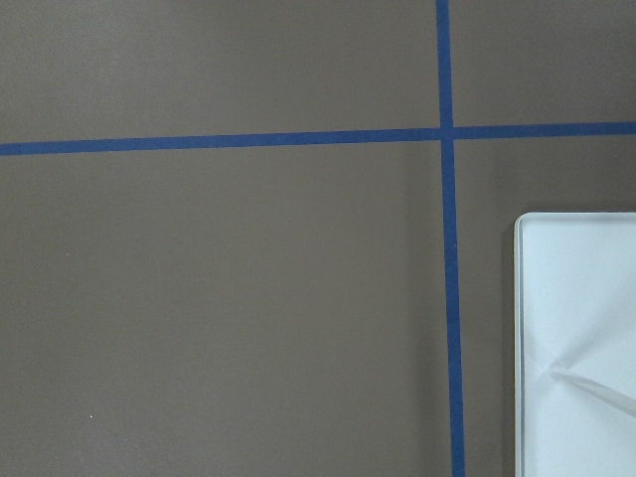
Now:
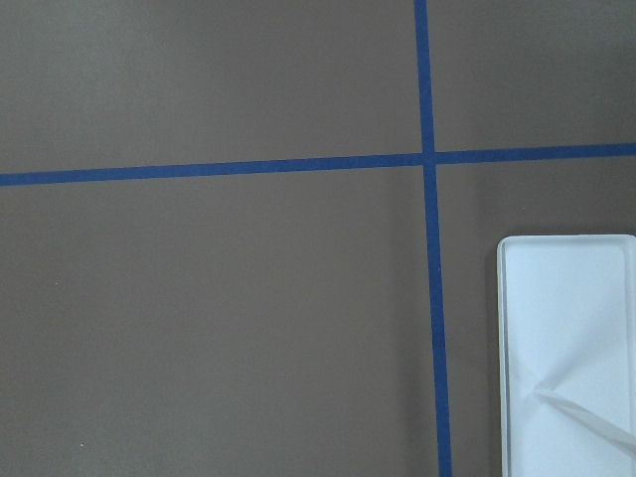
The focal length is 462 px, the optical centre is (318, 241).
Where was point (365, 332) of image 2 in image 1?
[379, 307]
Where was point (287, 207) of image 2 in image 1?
[302, 180]
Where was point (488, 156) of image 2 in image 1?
[507, 132]
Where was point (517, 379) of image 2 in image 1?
[532, 356]
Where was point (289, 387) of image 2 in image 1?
[302, 361]
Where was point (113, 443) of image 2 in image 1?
[123, 415]
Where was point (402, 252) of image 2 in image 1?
[418, 228]
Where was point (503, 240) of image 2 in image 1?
[520, 217]
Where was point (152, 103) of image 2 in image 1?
[167, 74]
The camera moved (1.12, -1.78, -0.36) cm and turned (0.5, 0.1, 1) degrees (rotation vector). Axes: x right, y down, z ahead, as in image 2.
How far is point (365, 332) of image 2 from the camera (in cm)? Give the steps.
Match in image 1: (379, 307)
Lens distortion: small
Without the rotation = (379, 307) rotated by (-0.5, -0.1, -1) degrees = (379, 310)
Shift in y = 310 - 332 = -22 px
Pixels from centre = 310 - 241 = 69 px
Depth = (focal length * move down - pixels from centre * move ahead) / shift = (462 * (-1.78) - 69 * (-0.36)) / (-22) = (-822.36 - (-24.84)) / (-22) = -797.52 / (-22) = 36.3 cm
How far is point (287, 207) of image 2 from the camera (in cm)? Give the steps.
Match in image 1: (302, 180)
Lens distortion: small
Without the rotation = (302, 180) rotated by (-0.5, -0.1, -1) degrees = (300, 184)
Shift in y = 184 - 207 = -23 px
Pixels from centre = 184 - 241 = -57 px
Depth = (focal length * move down - pixels from centre * move ahead) / shift = (462 * (-1.78) - (-57) * (-0.36)) / (-23) = (-822.36 - 20.52) / (-23) = -842.88 / (-23) = 36.6 cm
